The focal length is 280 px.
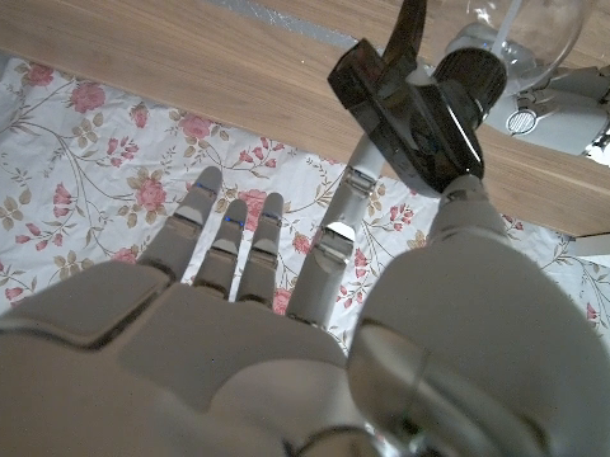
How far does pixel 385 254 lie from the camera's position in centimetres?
61.2

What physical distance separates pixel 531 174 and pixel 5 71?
37.38 inches

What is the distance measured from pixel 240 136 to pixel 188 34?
0.705 feet

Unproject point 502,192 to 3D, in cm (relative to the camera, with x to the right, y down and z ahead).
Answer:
(38.3, -6.4, 59.3)

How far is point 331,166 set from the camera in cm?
60.8

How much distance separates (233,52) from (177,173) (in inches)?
9.74

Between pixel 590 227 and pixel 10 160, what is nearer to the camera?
pixel 10 160

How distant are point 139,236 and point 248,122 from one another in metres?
0.286

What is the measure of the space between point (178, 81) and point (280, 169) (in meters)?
0.229

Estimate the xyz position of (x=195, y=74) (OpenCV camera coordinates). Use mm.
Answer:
(-173, -223, 436)

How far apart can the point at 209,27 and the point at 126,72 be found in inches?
8.37

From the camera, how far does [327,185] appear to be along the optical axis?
0.602m

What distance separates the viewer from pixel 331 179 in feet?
1.986

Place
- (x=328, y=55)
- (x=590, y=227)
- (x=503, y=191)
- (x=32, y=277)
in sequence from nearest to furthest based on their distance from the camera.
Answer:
(x=328, y=55) → (x=32, y=277) → (x=503, y=191) → (x=590, y=227)

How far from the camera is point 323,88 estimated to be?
0.416m

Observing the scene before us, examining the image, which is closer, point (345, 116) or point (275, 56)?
point (275, 56)

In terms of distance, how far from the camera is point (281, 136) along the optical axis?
1.824 ft

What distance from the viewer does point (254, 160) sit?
0.572 metres

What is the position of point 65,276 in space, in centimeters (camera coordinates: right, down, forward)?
(-42.7, 7.9, 46.5)

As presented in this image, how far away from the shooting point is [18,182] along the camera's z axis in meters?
0.454

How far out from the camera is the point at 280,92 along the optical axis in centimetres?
44.0

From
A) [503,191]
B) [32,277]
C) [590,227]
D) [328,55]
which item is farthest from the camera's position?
[590,227]

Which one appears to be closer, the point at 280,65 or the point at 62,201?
the point at 280,65
